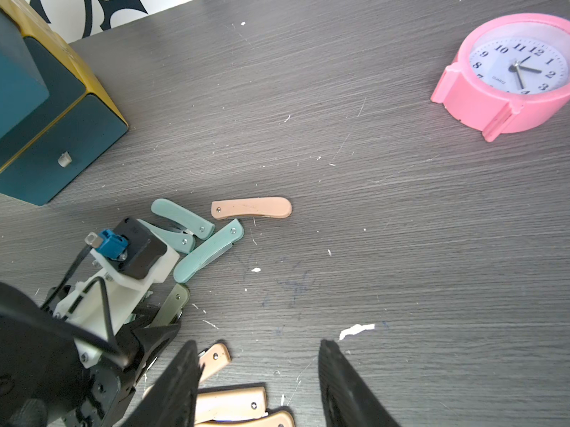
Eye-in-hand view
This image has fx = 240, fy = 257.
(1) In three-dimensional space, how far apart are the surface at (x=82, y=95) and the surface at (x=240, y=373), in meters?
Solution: It's about 0.377 m.
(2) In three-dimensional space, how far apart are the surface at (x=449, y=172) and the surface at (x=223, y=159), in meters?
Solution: It's about 0.257 m.
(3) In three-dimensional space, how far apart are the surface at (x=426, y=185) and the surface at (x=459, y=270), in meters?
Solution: It's about 0.082 m.
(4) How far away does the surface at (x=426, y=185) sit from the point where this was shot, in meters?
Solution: It's about 0.258 m away.
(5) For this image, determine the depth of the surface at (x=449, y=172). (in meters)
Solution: The surface at (x=449, y=172) sits about 0.258 m away.
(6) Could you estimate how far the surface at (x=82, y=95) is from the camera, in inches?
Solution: 11.7 in from the camera.
